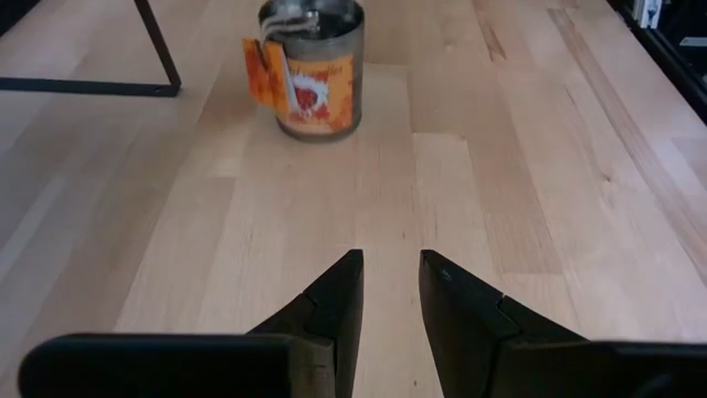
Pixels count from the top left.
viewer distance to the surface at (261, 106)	32.8 cm
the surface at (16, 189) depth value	26.5 cm
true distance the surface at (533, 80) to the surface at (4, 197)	46.8 cm
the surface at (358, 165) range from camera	29.0 cm
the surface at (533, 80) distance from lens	36.5 cm
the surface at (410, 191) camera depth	27.6 cm
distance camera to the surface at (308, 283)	23.0 cm
